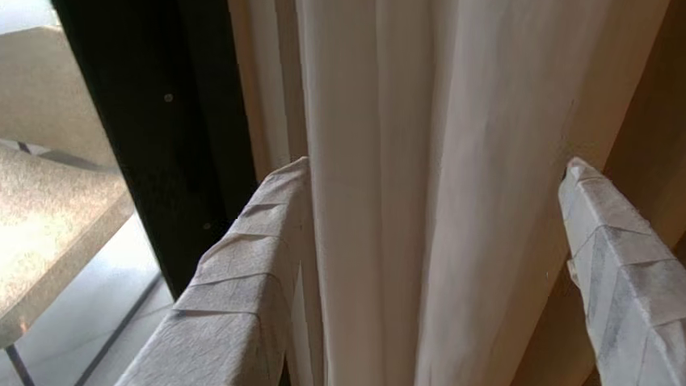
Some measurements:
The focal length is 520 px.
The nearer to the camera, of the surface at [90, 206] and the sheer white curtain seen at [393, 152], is the sheer white curtain seen at [393, 152].
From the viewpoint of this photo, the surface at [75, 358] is 1467 mm away.
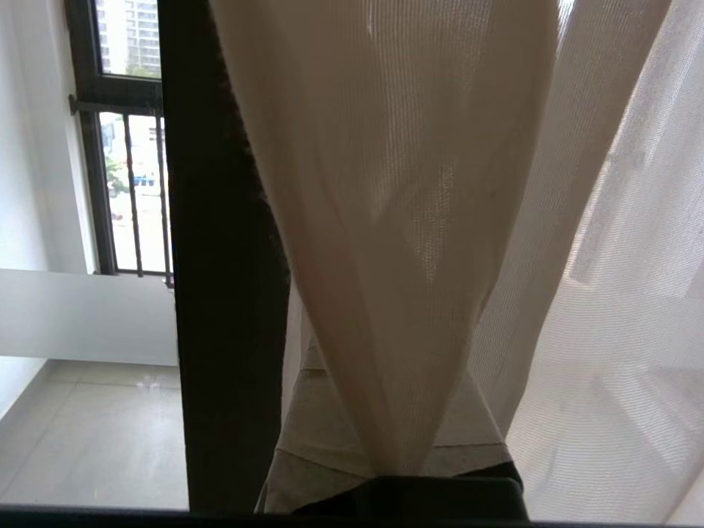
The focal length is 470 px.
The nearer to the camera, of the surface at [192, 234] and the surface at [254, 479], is the surface at [192, 234].
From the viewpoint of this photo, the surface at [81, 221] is 1818 mm away.
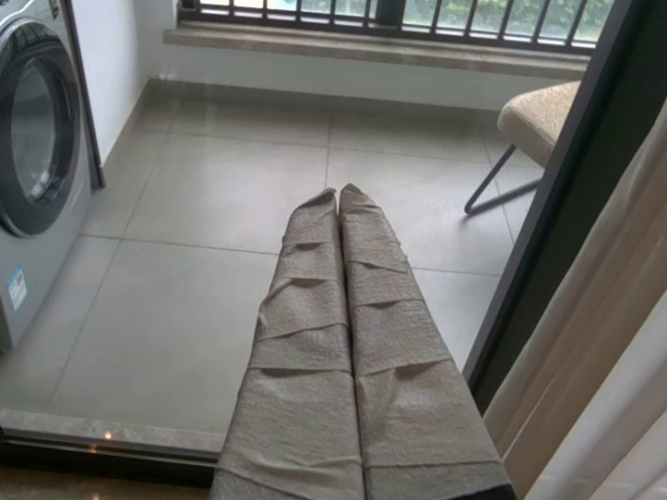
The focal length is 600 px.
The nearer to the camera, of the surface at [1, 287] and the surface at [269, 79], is the surface at [1, 287].
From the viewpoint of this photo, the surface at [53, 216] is 1383 mm away.
